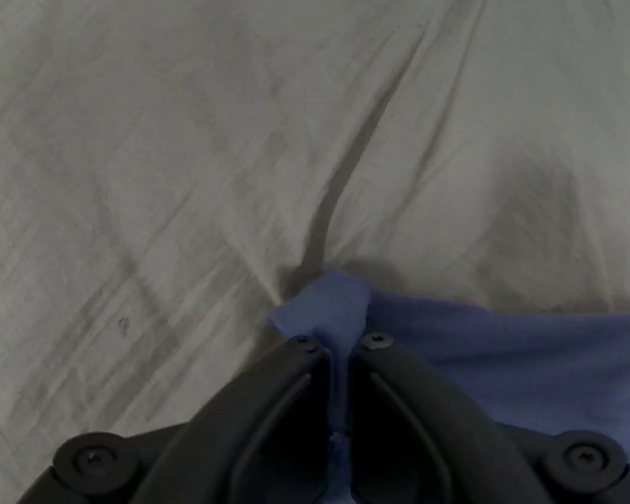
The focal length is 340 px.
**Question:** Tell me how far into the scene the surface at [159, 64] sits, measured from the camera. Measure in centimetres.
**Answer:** roughly 10.1 cm

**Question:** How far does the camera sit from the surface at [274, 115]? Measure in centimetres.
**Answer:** roughly 10.5 cm

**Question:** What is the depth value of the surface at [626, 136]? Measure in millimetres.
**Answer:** roughly 136 mm

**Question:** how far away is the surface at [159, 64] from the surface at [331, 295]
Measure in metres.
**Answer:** roughly 0.097 m

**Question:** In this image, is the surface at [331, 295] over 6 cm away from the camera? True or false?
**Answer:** true

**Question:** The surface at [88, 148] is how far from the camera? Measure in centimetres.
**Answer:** roughly 9.5 cm

